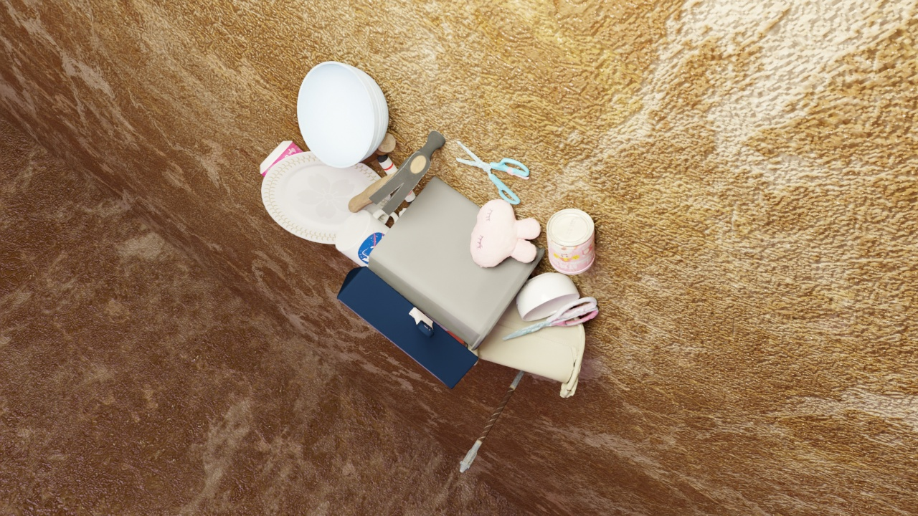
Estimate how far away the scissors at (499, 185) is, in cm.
97.4
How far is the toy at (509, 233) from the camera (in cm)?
101.3
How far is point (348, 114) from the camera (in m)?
0.94
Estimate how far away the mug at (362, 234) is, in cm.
126.1
